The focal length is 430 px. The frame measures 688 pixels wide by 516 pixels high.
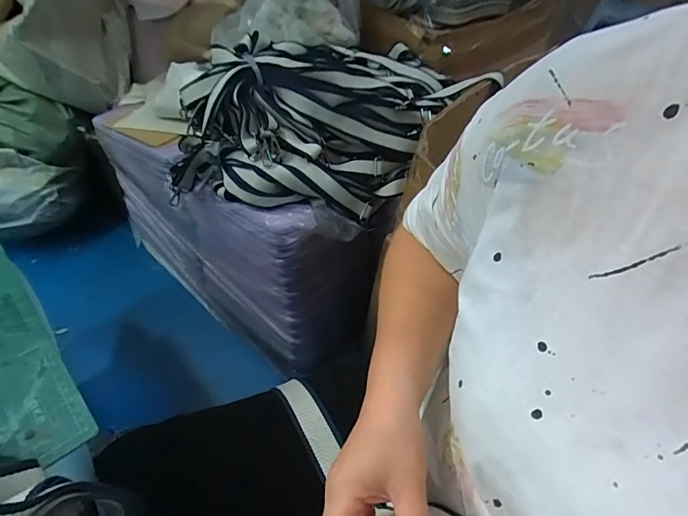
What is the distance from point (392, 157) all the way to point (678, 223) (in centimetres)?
70.4

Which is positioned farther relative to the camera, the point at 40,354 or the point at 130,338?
the point at 130,338

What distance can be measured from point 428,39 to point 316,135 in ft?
1.22

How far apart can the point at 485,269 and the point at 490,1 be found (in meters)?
0.97

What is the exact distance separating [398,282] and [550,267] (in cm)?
17.5

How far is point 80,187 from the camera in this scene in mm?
1365

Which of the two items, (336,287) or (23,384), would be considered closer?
(23,384)

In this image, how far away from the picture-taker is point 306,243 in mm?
826

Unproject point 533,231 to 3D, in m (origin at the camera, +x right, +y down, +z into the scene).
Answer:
(0.106, -0.015, 0.240)

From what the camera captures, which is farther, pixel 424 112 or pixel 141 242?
pixel 141 242

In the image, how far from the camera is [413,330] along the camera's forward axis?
0.36m

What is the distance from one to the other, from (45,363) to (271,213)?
1.652 ft

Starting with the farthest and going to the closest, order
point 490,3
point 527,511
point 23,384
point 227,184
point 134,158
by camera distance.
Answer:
1. point 134,158
2. point 490,3
3. point 227,184
4. point 23,384
5. point 527,511

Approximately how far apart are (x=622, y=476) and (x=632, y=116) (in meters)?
0.17

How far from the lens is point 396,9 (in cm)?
88.9

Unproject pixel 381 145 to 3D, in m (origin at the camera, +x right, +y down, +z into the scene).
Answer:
(0.076, -0.227, 0.863)

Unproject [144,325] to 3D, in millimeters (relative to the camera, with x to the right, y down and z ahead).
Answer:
(-561, 190, 1204)

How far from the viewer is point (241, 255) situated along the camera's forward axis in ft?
3.02

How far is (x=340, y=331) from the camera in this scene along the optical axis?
106.8 cm

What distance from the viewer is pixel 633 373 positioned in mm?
200

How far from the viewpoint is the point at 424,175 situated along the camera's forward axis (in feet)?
2.18

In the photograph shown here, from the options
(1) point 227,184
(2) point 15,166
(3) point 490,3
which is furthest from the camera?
(2) point 15,166

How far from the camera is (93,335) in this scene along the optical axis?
1143 millimetres
